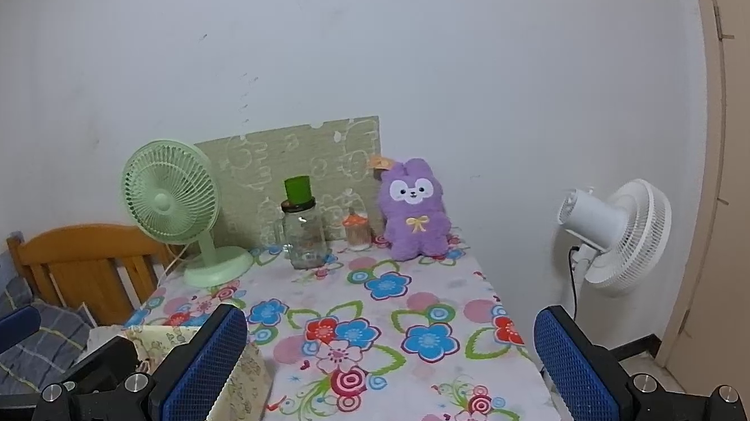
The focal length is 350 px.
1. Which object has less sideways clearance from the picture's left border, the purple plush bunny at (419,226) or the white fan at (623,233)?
The purple plush bunny
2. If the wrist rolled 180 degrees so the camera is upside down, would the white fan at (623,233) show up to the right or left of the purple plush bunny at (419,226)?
Left
